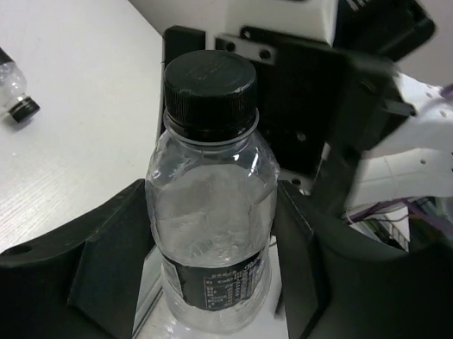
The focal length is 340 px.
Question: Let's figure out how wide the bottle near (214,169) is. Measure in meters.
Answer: 0.049 m

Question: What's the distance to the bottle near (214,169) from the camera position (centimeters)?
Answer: 11.5 cm

